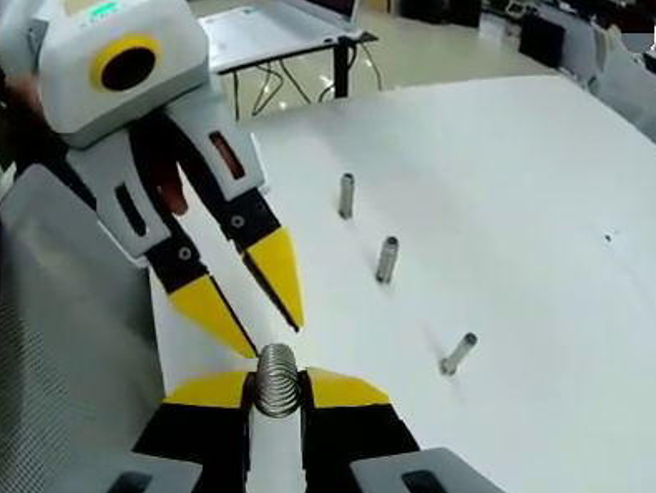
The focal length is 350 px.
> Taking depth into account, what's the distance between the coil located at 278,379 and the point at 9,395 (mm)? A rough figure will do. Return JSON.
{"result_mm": 185}
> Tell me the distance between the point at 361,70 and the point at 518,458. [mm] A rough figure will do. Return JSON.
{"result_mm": 2959}
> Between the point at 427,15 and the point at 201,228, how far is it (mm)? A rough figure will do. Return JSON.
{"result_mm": 5005}
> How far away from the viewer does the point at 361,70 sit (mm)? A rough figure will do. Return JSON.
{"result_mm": 2687}
